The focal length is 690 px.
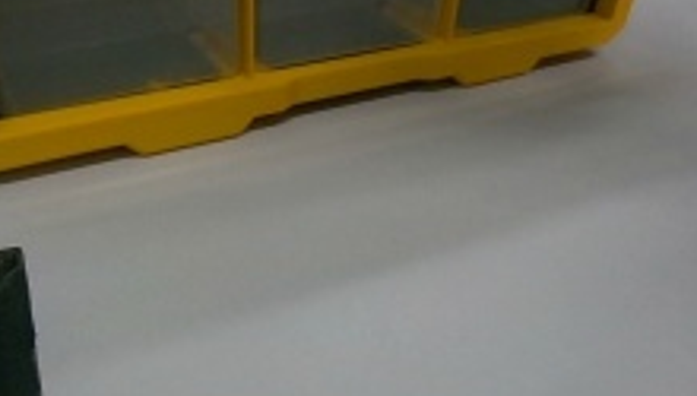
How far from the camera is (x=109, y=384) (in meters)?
0.208

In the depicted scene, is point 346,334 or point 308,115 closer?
point 346,334

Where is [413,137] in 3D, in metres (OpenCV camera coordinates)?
(0.032, -0.030, 0.356)

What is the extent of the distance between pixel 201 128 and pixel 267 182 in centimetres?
4.7

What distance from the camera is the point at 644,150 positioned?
0.366 meters

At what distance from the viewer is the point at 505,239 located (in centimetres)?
29.1

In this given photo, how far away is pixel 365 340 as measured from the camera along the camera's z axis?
235mm

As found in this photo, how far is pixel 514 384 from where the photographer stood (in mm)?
224

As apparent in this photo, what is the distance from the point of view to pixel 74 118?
299mm

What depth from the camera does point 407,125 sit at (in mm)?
367

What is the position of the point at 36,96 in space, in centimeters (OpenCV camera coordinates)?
(-13.6, -4.4, 29.6)

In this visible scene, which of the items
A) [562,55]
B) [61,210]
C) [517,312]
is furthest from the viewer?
[562,55]

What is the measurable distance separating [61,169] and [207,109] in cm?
7.2

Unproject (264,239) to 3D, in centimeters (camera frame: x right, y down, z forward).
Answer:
(-3.4, 1.7, 27.6)

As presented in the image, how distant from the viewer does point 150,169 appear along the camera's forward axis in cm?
31.2

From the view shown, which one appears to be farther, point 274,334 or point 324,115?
point 324,115

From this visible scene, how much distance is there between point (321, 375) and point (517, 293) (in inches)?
3.45

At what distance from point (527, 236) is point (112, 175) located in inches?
7.20

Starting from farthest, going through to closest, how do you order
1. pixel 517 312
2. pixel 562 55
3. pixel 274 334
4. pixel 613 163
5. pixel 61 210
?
1. pixel 562 55
2. pixel 613 163
3. pixel 61 210
4. pixel 517 312
5. pixel 274 334

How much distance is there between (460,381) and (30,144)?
8.02 inches

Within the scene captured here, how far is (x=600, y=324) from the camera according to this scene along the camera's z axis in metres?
0.252

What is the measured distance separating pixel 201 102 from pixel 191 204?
0.057m

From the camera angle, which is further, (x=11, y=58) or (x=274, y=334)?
(x=11, y=58)
